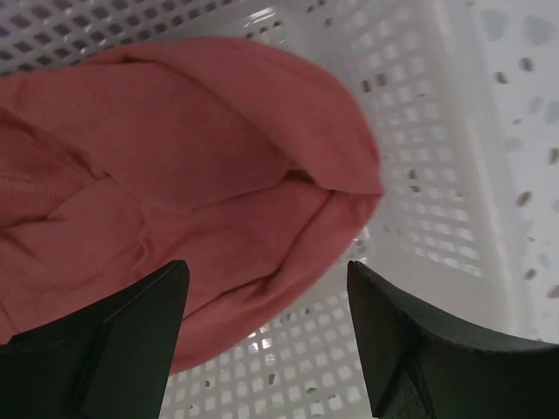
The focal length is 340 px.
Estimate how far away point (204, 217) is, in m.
0.21
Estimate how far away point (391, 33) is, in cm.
17.1
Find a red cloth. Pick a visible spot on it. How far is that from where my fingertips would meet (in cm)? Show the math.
Where the fingertips would meet: pixel (266, 268), depth ≈ 14.8 cm
Red cloth: pixel (216, 153), depth ≈ 20.1 cm
Ahead = object depth − fingertip depth = 20.1 − 14.8 = 5.3 cm
Right of the fingertips ≈ -3.3 cm
Down from the fingertips ≈ -5.9 cm
Total distance = √(ahead² + right² + down²) = √(5.3² + (-3.3)² + (-5.9)²) = 8.6 cm
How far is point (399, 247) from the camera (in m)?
0.26
